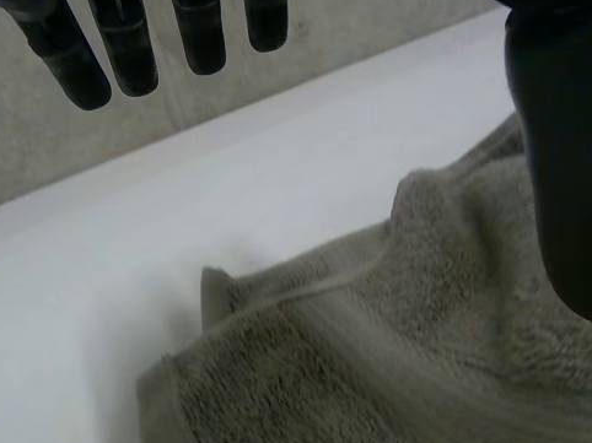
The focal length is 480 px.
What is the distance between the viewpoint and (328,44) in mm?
713

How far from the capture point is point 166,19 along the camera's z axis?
1.948 ft

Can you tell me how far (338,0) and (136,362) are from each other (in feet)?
1.920

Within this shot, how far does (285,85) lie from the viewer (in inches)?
27.38

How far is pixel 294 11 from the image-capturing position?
2.206 ft

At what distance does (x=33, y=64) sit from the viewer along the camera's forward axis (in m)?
0.538

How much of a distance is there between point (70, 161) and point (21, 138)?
59 mm

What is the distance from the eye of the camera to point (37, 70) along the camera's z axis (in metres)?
0.542

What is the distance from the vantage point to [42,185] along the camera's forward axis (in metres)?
0.575

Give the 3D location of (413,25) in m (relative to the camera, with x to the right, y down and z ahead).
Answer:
(0.187, -0.314, 0.776)

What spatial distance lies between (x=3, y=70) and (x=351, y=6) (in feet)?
1.554

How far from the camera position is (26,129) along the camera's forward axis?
55.3 cm

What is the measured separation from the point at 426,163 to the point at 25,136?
1.492 ft

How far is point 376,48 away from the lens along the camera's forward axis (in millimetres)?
754

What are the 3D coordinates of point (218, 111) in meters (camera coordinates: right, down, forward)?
(-0.107, -0.152, 0.660)

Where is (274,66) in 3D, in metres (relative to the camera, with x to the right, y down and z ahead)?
(-0.031, -0.219, 0.682)

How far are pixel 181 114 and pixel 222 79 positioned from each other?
0.075m
